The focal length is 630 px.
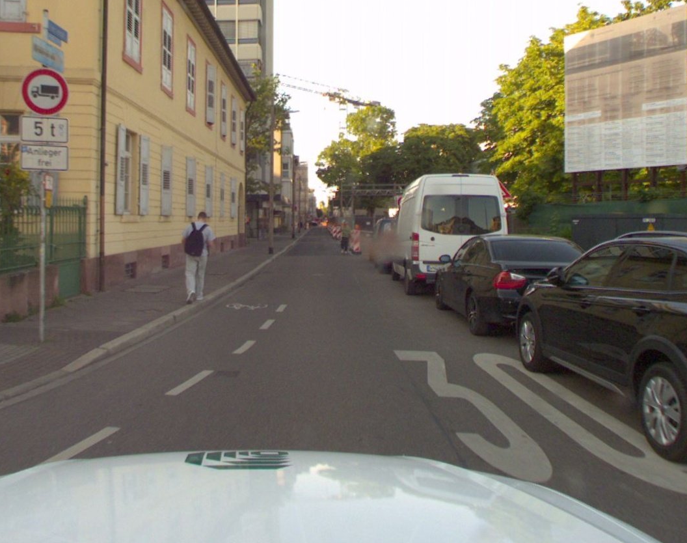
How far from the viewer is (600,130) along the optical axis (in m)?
28.7

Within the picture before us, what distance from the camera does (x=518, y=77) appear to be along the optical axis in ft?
167

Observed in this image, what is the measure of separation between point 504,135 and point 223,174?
112 ft

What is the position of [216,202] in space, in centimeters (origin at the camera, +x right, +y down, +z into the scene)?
(-577, -300, 2715)

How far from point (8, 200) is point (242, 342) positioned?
14.2 feet

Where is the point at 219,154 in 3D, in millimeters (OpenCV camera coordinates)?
(-5699, -5143, 27343)

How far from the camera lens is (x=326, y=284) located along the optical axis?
624 inches

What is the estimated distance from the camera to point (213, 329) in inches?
352

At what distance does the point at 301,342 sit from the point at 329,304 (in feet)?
12.5

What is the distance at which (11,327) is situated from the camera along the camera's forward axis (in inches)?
306

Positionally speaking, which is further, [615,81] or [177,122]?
[615,81]

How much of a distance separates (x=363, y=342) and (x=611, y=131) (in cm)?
2367

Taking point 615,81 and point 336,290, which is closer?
point 336,290

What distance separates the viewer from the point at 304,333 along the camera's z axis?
873cm

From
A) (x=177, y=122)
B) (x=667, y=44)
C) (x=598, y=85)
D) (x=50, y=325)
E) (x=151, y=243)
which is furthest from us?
(x=598, y=85)

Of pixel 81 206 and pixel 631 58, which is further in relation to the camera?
pixel 631 58

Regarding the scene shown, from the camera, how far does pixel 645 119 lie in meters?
27.3

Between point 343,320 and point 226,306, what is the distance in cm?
270

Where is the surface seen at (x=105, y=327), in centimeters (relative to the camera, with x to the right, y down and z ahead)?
(-327, 77, 822)

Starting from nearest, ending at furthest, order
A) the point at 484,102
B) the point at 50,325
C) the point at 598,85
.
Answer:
the point at 50,325, the point at 598,85, the point at 484,102

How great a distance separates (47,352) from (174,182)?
1299cm

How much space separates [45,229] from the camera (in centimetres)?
1007

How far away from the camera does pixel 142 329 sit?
28.1ft
